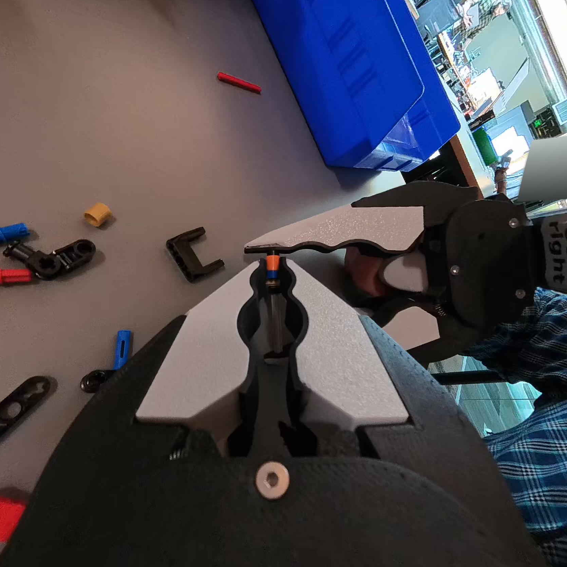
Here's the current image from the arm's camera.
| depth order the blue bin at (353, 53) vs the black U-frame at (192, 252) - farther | the blue bin |
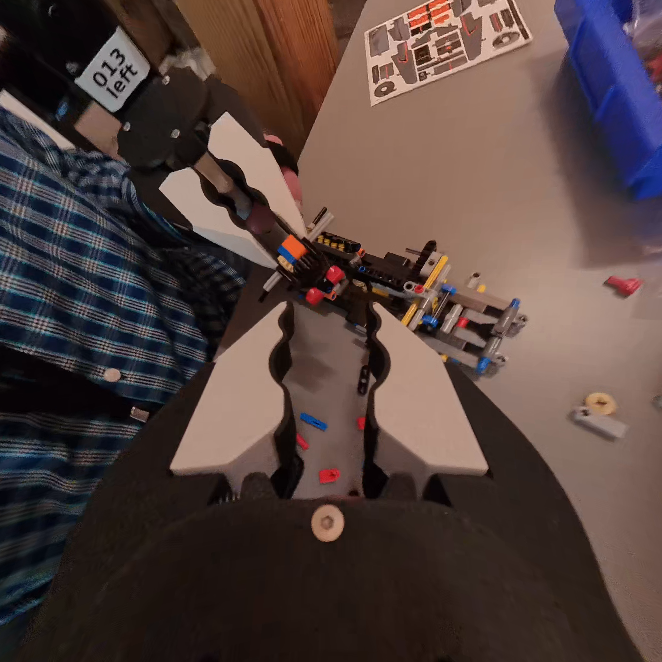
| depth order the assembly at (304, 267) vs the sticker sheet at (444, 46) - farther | the sticker sheet |
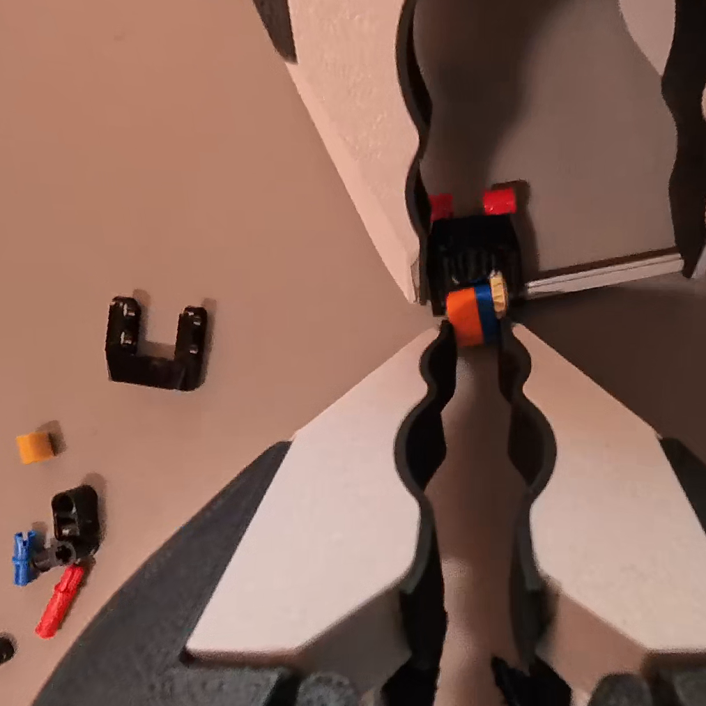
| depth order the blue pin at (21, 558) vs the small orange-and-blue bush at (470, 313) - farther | the blue pin |
